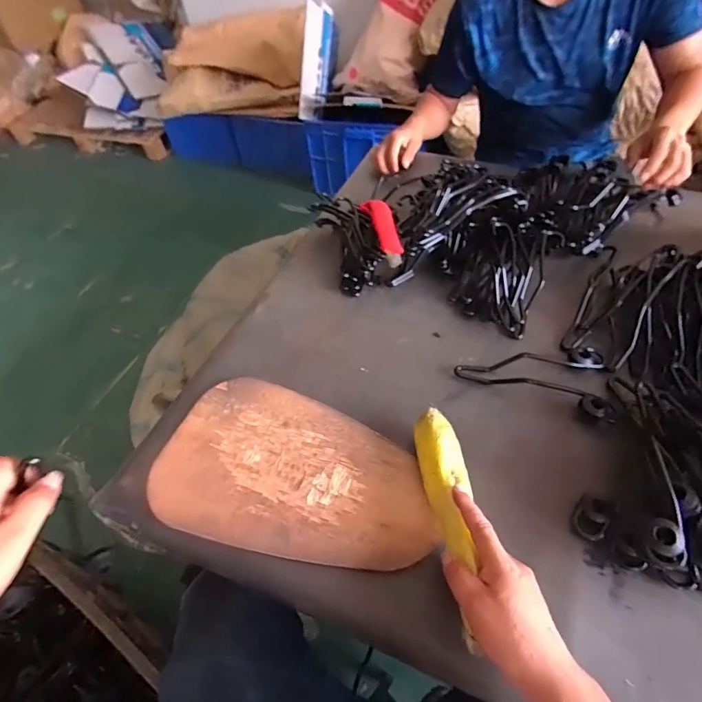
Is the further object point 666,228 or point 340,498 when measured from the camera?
point 666,228

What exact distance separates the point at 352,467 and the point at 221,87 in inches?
91.11

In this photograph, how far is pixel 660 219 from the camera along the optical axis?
0.778 meters

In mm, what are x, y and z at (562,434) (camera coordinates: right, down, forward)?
(270, 107, 540)

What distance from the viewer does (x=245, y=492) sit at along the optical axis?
0.509m

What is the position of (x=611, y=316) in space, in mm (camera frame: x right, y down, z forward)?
(374, -50, 607)

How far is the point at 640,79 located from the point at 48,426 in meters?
2.491

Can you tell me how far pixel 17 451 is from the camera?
5.379 ft

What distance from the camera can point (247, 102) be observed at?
6.929 ft

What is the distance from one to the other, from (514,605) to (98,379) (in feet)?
6.054

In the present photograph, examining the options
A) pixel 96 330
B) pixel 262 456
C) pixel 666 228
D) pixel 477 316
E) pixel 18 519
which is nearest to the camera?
pixel 18 519

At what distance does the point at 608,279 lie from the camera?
651 mm

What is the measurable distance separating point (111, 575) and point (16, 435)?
1.028m

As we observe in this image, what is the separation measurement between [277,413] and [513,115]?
904 mm

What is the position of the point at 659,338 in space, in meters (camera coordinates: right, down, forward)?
(0.421, -0.016, 0.576)

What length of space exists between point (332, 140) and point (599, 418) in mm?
1863

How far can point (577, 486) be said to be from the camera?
1.680 feet

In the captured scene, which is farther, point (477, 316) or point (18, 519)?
point (477, 316)

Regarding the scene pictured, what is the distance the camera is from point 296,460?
53.2 cm

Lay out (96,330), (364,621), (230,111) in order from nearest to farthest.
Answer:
(364,621) < (96,330) < (230,111)

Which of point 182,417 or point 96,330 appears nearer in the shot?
point 182,417

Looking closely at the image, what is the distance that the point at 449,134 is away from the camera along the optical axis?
170.4 centimetres

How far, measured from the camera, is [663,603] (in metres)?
0.419
